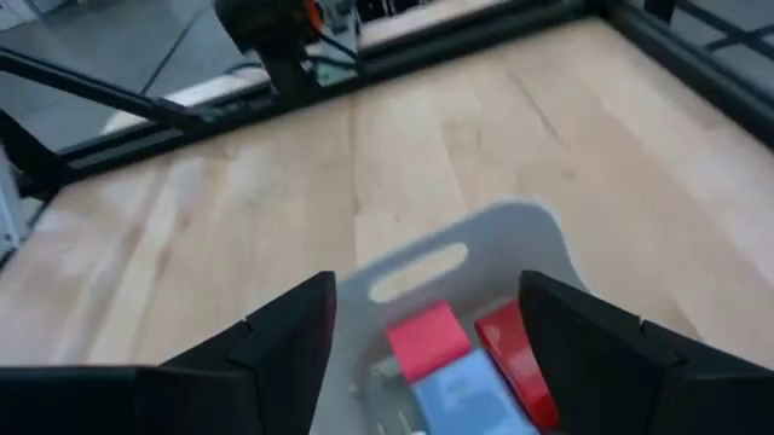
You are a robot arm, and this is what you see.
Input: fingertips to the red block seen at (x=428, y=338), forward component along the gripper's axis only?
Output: Looks like 0.078 m.
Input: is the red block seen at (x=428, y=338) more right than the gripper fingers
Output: Yep.
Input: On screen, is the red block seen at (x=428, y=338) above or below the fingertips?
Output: In the picture, the red block seen at (x=428, y=338) is below the fingertips.
